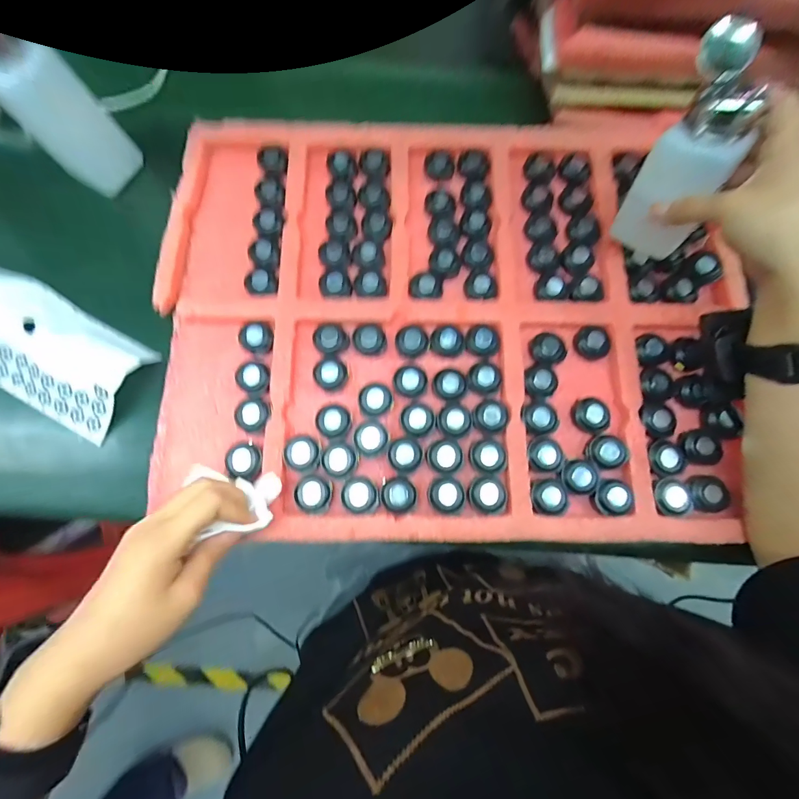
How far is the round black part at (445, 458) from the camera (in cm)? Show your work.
Opposite edges: (427, 456), (462, 456)
Actual size: about 2.9 cm
Size in the image = 462 - 427 = 35 px
Focal length: about 370 px
Distance from the camera = focal length * actual size / size in the image = 370 * 2.9 / 35 = 30.7 cm
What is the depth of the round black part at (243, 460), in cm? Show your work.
Opposite edges: (247, 443), (247, 480)
Actual size: about 2.9 cm
Size in the image = 480 - 443 = 37 px
Distance from the camera = focal length * actual size / size in the image = 370 * 2.9 / 37 = 29.0 cm
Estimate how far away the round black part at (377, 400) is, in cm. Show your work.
Opposite edges: (358, 400), (392, 400)
Actual size: about 2.9 cm
Size in the image = 392 - 358 = 34 px
Distance from the camera = focal length * actual size / size in the image = 370 * 2.9 / 34 = 31.6 cm
